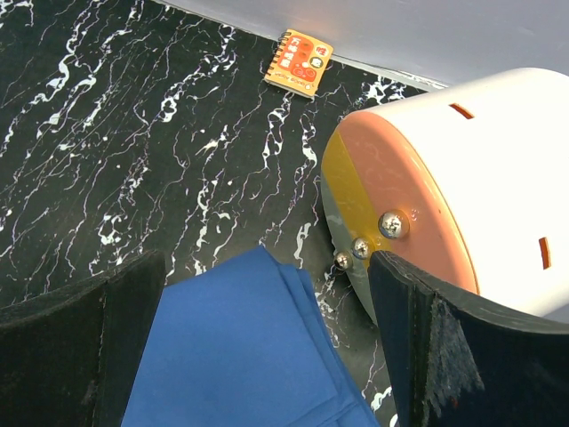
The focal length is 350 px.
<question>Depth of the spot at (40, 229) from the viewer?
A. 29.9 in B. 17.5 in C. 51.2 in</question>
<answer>B</answer>
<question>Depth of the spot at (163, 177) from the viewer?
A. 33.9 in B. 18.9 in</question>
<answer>B</answer>
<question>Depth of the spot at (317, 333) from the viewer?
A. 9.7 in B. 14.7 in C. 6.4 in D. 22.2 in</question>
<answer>B</answer>
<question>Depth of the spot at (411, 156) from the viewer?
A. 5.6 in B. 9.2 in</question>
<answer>B</answer>
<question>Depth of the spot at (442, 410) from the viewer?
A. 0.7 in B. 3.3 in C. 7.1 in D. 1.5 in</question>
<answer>B</answer>
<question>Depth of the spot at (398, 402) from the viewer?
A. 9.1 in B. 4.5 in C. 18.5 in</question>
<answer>B</answer>
